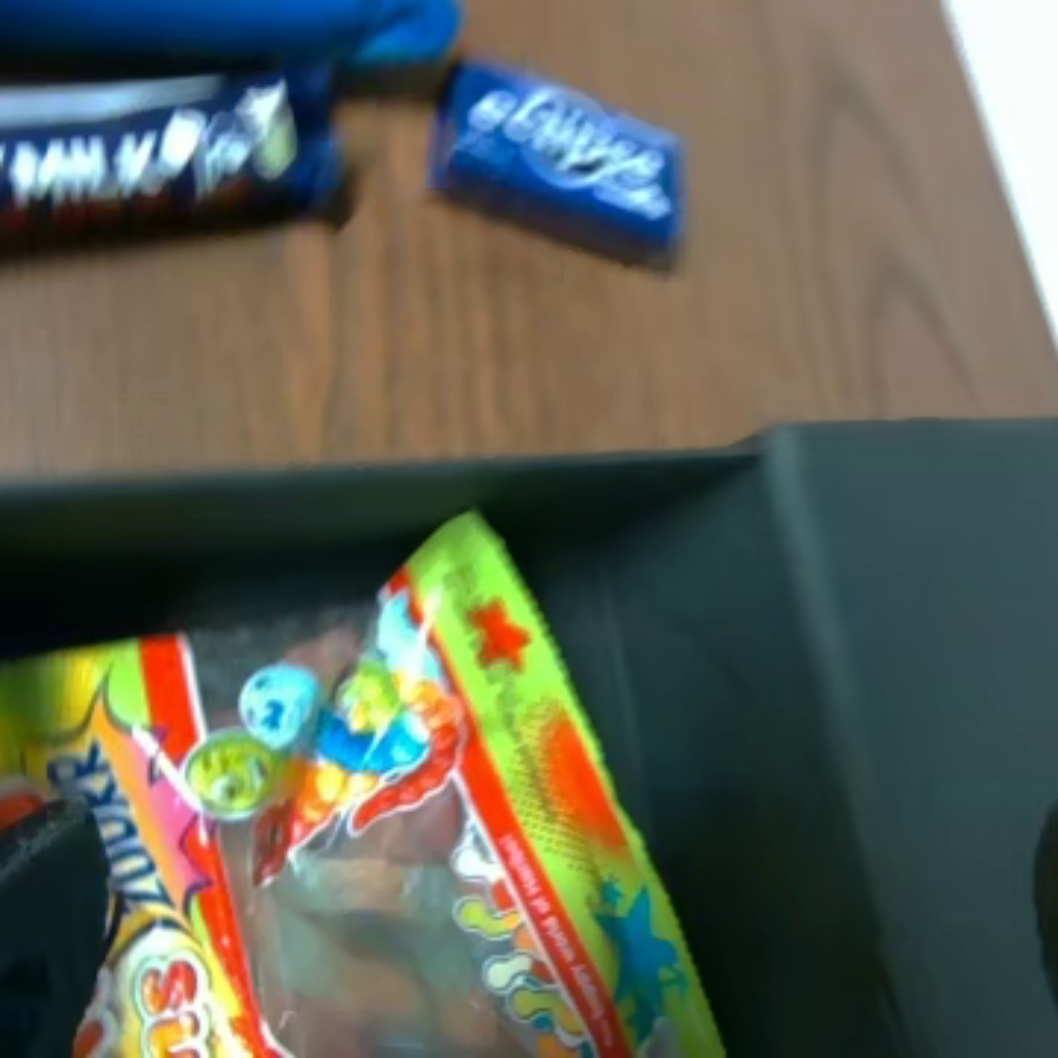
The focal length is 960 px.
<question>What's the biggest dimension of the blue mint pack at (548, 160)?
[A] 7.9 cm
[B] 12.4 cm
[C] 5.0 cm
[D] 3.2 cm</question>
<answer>[A]</answer>
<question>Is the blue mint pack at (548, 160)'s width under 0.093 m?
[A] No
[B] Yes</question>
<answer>[B]</answer>
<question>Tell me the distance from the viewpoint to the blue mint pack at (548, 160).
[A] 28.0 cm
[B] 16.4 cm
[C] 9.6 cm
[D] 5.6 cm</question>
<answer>[A]</answer>
